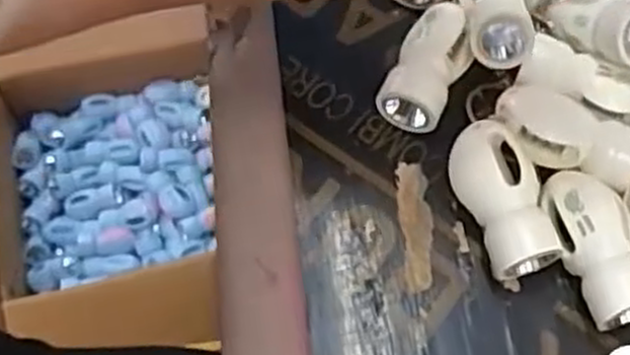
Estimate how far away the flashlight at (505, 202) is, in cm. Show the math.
Opposite edges: (468, 126), (537, 272)
True size ≈ 6.9 cm
Size in the image = √((537 − 468)² + (272 − 126)²) = 161 px
Focal length ≈ 800 px
Depth = focal length × true size / size in the image = 800 × 6.9 / 161 = 34.3 cm
